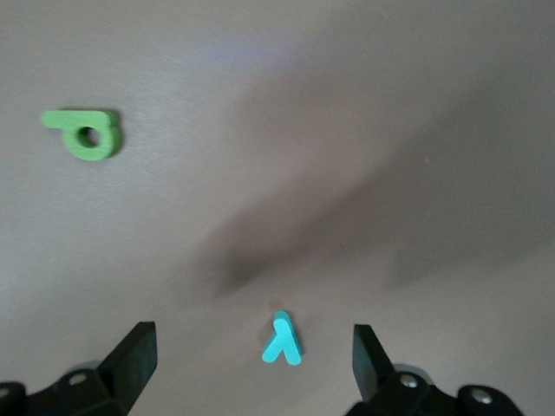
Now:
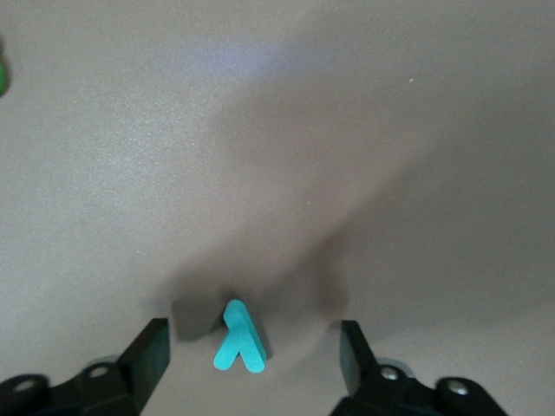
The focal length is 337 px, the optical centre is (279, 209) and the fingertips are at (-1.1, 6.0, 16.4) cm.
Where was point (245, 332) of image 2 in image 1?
[289, 335]
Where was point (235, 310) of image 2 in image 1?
[282, 320]
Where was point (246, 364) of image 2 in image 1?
[287, 358]
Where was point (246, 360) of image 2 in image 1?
[287, 355]
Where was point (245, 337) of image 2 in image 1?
[288, 338]
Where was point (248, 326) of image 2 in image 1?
[290, 330]
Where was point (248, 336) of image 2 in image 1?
[290, 338]
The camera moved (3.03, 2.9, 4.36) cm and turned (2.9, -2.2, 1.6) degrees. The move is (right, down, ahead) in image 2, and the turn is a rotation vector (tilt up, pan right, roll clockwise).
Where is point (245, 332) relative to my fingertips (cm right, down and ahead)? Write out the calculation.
In image 1: (289, 335)
Lens distortion: small
Corrected for the turn = (289, 335) rotated by (-2.9, 2.2, -1.6) degrees = (306, 355)
Disparity in x = 306 - 245 = 61 px
Pixels from centre = 306 - 279 = 27 px
Depth = (focal length × move right - pixels from centre × move ahead) / disparity = (337 × 3.03 - 27 × 4.36) / 61 = (1021.11 - 117.72) / 61 = 903.39 / 61 = 14.8 cm
Right of the camera = (x - centre x) × depth / focal length = (245 - 279) × 14.8 / 337 = -1.5 cm
Down from the camera = (y - centre y) × depth / focal length = (332 - 209) × 14.8 / 337 = 5.4 cm
Offset = (right, down, depth) - fingertips = (-1.5, 5.4, 14.8) - (-1.1, 6.0, 16.4) = (-0.4, -0.6, -1.6) cm
If I closed now, would that point be between the fingertips? yes
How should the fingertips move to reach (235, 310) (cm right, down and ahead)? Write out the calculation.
In image 1: (282, 320)
Lens distortion: small
Corrected for the turn = (282, 320) rotated by (-2.9, 2.2, -1.6) degrees = (299, 339)
Disparity in x = 299 - 235 = 64 px
Pixels from centre = 299 - 279 = 20 px
Depth = (focal length × move right - pixels from centre × move ahead) / disparity = (337 × 3.03 - 20 × 4.36) / 64 = (1021.11 - 87.2) / 64 = 933.91 / 64 = 14.6 cm
Right of the camera = (x - centre x) × depth / focal length = (235 - 279) × 14.6 / 337 = -1.9 cm
Down from the camera = (y - centre y) × depth / focal length = (310 - 209) × 14.6 / 337 = 4.4 cm
Offset = (right, down, depth) - fingertips = (-1.9, 4.4, 14.6) - (-1.1, 6.0, 16.4) = (-0.8, -1.6, -1.8) cm
If I closed now, would that point be between the fingertips? maybe
